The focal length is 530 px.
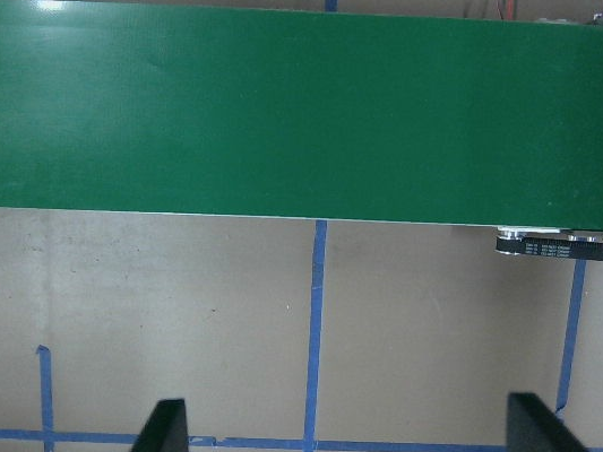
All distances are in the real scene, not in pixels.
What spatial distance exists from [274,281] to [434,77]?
223mm

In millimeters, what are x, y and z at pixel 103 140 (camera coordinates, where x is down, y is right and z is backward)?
(-62, -143, -381)

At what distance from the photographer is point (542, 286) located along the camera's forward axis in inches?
18.98

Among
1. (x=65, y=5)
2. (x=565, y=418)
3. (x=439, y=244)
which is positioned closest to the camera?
(x=65, y=5)

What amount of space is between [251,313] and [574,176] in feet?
0.95

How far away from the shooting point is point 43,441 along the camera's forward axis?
19.80 inches

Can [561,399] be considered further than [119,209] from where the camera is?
Yes

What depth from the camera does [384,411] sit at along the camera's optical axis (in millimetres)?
502

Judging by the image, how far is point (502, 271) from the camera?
479mm

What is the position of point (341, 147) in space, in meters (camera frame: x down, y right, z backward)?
(-0.058, 0.029, -0.385)

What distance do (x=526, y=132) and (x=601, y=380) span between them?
10.70 inches

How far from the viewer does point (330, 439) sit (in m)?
0.51

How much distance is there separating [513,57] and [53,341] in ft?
1.50

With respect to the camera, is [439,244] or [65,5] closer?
[65,5]

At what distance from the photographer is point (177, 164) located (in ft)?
1.26

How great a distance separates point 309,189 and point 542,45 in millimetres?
197

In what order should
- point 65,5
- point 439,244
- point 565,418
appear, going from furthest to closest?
point 565,418 → point 439,244 → point 65,5

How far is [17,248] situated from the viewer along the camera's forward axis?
1.537 feet

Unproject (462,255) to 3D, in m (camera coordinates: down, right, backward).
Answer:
(0.027, 0.145, -0.476)

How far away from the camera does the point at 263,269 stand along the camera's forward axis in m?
0.47

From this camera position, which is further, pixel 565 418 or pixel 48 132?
pixel 565 418

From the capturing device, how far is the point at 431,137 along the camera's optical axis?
38.5 cm

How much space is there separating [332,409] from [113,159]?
0.987 feet
